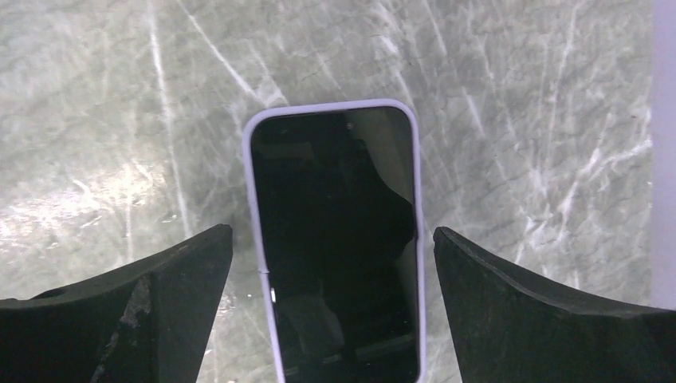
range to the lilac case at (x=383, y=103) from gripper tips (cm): 6
